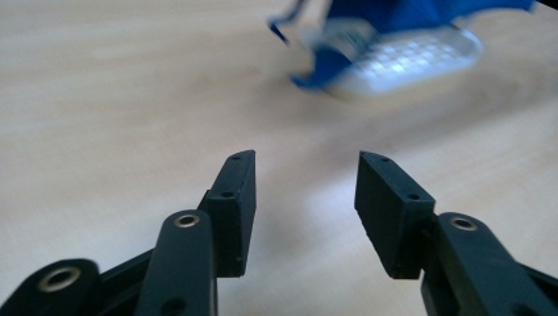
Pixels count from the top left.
> Camera-to-surface at (x=375, y=211) range? In m, please. Leave out the unit.
0.088
> Measured from the camera, is the surface at (x=369, y=289) farther than the surface at (x=137, y=80)?
no
> Compared with the surface at (x=344, y=138), is the surface at (x=292, y=228) closer to the camera?
yes
> quick q: the surface at (x=425, y=127) under 0.5 m from the cam?
yes
> What's the z-distance of the surface at (x=302, y=242) from the camera? In m, please. Leave out the unit.
0.149
> Not the pixel distance, the real one: how far is the surface at (x=425, y=127) from the surface at (x=137, y=80)? In m, please. Leave out the unit.
0.221
